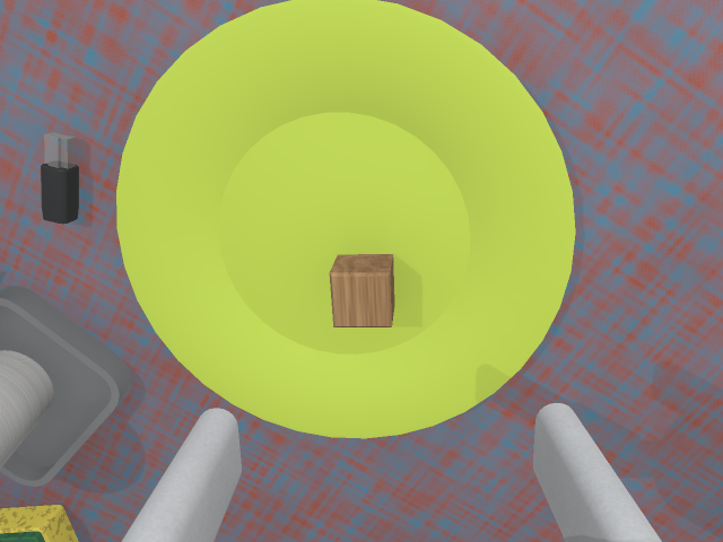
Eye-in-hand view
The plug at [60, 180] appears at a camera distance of 28 centimeters.
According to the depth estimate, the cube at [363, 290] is 26 centimeters from the camera.
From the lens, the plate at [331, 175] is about 27 centimeters away.
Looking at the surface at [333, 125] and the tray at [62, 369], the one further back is the tray at [62, 369].
